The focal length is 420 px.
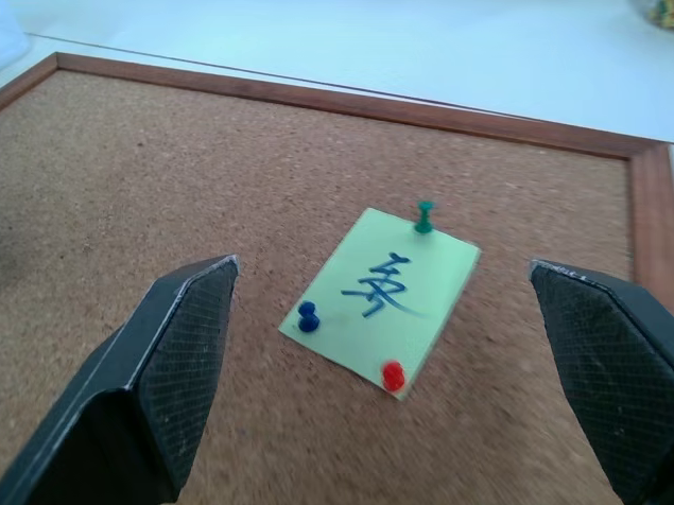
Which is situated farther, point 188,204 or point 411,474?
point 188,204

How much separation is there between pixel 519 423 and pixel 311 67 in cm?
24.5

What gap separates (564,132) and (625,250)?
7.5 cm

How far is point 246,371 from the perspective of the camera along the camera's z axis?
14.7 centimetres

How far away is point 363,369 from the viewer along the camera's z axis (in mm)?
144

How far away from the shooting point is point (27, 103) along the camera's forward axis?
269 millimetres

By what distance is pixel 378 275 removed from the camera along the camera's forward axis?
0.554ft

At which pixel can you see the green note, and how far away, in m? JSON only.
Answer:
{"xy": [381, 298], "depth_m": 0.162}

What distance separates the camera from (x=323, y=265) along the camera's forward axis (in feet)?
0.57

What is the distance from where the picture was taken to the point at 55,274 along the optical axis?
179mm

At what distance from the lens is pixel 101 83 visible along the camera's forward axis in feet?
0.92

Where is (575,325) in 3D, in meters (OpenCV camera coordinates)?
(0.048, 0.015, 0.084)

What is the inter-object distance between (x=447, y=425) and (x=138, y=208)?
0.550 ft

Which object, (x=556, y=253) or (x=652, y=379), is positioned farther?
(x=556, y=253)

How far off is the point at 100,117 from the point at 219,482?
0.751 feet

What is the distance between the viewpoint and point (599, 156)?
0.21 m

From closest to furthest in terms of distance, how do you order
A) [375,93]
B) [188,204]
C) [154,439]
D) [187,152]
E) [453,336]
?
[154,439]
[453,336]
[188,204]
[187,152]
[375,93]

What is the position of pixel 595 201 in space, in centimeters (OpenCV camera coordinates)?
(11.7, -2.3, 18.8)
